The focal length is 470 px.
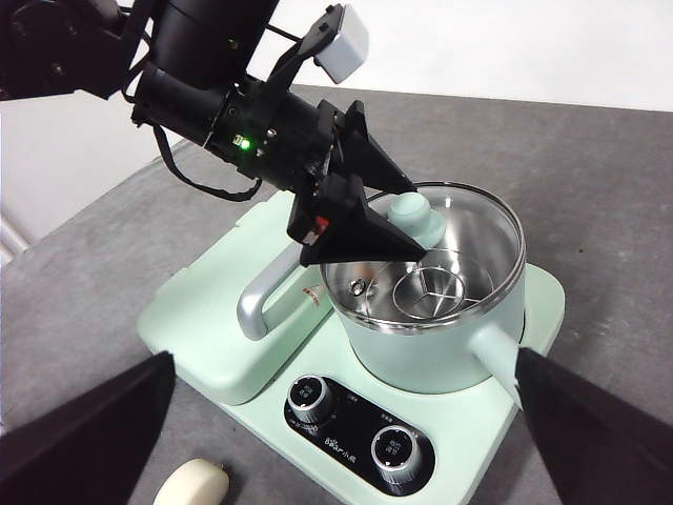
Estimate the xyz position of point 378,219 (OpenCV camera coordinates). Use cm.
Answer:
(2.2, -2.1, 30.9)

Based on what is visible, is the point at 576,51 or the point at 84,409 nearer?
the point at 84,409

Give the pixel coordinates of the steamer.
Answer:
[431,315]

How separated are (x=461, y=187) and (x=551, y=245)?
0.19 m

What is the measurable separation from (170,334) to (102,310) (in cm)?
24.6

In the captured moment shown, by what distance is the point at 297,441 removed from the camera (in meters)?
0.37

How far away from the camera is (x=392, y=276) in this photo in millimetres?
378

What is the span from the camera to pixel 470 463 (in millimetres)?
325

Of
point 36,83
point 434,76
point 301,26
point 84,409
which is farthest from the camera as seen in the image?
point 301,26

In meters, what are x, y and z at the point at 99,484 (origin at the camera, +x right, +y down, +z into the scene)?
(-0.047, 0.045, 0.092)

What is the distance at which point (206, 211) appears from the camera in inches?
29.19

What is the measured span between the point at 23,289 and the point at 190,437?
434 millimetres

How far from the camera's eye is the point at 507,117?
2.354 ft

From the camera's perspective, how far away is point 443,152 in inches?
27.40

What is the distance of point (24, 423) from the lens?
52.4 cm

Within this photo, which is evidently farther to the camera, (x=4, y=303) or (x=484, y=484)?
(x=4, y=303)

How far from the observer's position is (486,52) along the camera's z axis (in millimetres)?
731

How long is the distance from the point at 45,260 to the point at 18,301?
8.5 cm
